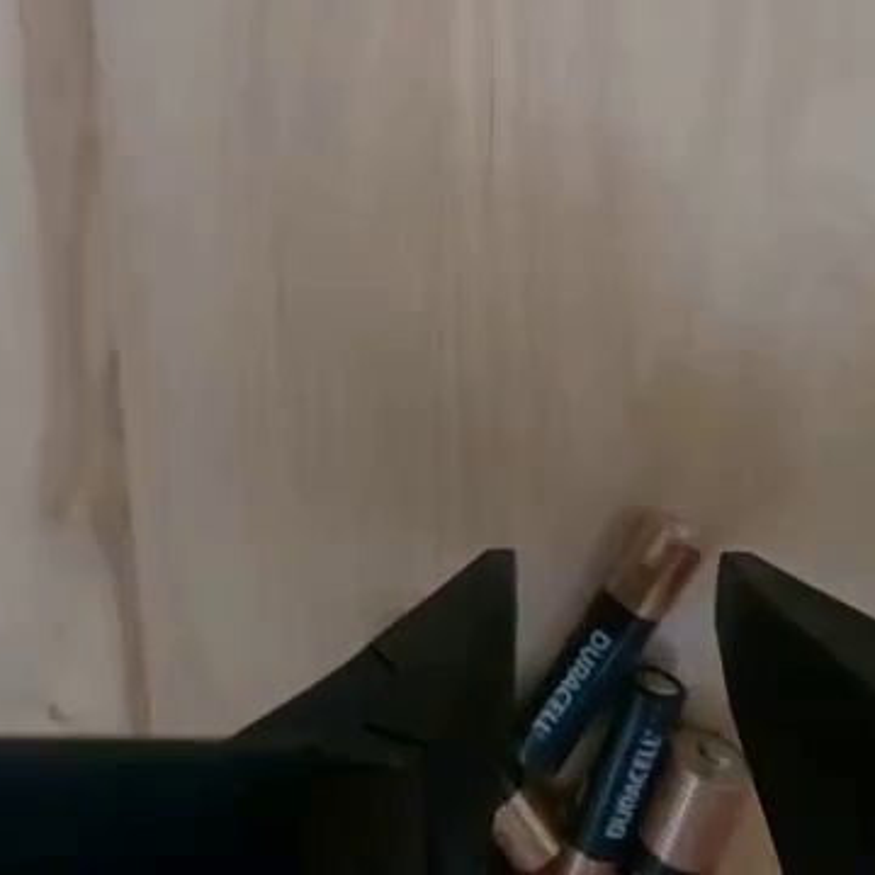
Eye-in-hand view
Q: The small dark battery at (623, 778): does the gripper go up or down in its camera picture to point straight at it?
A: In my own camera frame, to point at the small dark battery at (623, 778) I have to go down.
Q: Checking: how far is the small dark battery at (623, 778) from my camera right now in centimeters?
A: The picture puts the small dark battery at (623, 778) at a depth of 11.9 cm.
